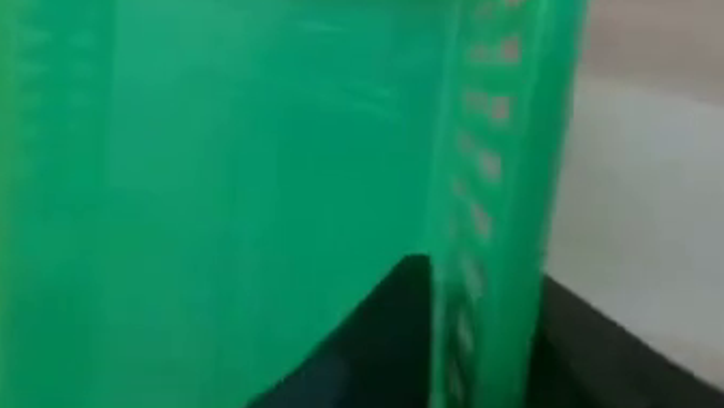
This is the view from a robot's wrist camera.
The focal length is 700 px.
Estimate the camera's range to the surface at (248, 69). around 129 millimeters
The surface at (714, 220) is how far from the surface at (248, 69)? around 91 millimeters
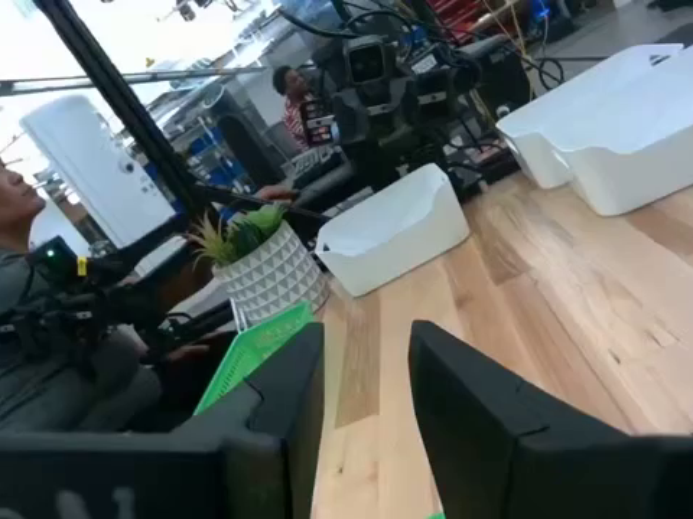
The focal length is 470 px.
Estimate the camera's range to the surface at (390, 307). around 563 millimeters
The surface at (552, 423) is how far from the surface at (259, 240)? around 644 millimeters
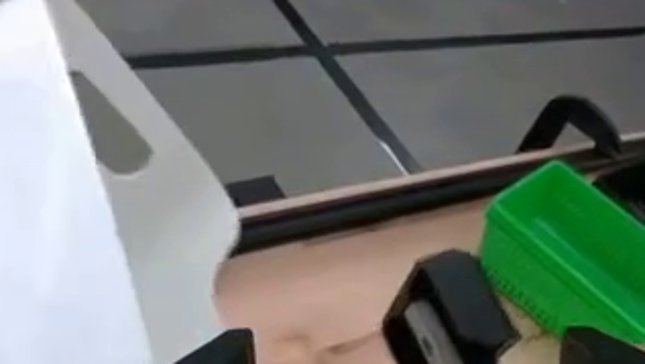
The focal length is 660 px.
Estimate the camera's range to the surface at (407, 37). around 2593 millimeters
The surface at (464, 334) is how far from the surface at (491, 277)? around 351 millimeters
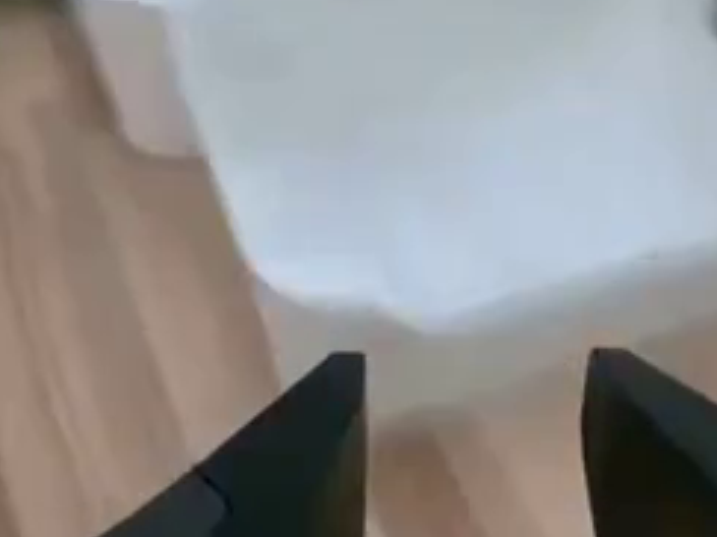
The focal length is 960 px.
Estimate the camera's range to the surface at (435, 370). around 287 millimeters
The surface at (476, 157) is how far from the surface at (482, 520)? around 150 millimeters
